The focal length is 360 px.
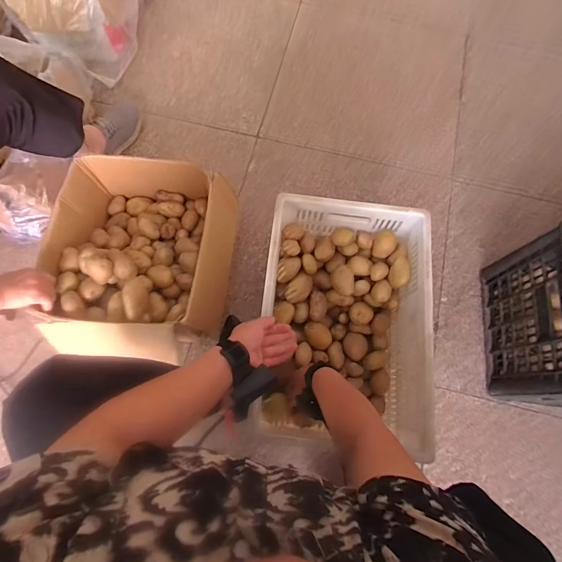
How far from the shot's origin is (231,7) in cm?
134.0

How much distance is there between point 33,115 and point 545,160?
4.764 ft

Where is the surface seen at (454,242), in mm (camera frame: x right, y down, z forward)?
(512, -113, 1054)

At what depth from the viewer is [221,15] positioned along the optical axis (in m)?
1.331

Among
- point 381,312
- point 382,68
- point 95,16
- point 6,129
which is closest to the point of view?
point 6,129

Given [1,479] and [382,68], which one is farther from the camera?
[382,68]

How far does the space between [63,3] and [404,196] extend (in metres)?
1.142

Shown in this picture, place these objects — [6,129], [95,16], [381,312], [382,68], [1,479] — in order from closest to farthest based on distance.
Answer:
[1,479] < [6,129] < [381,312] < [95,16] < [382,68]

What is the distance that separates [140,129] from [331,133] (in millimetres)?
605

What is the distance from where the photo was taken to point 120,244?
2.875ft

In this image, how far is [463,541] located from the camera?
0.847 feet

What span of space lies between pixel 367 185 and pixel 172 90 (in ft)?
2.364

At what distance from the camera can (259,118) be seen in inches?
45.77

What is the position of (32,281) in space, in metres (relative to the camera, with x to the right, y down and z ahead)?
(-0.489, 0.001, 0.700)

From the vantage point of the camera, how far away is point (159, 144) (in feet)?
3.703

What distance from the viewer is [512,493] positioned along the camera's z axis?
858 millimetres

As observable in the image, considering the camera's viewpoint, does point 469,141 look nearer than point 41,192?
No

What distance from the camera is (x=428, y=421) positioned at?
0.622m

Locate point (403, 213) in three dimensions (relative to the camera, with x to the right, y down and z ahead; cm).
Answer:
(26.0, -14.2, 75.5)

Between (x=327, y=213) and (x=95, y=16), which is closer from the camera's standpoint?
(x=327, y=213)

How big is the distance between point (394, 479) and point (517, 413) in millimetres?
768

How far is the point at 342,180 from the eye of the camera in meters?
1.080

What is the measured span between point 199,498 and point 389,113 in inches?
47.82
